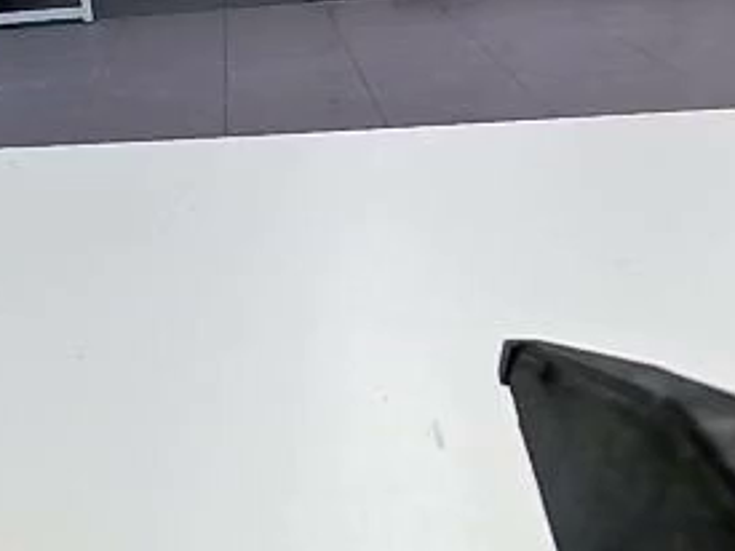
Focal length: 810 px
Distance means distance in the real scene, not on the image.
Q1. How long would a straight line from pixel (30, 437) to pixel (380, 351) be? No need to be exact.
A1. 11 centimeters

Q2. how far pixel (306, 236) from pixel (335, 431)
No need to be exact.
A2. 11 centimeters

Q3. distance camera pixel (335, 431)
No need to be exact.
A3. 23 centimeters

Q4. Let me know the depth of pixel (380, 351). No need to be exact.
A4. 26 centimeters

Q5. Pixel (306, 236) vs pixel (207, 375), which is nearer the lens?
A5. Pixel (207, 375)

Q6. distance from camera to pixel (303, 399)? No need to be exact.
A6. 24 centimeters

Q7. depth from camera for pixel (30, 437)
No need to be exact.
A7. 22 centimeters

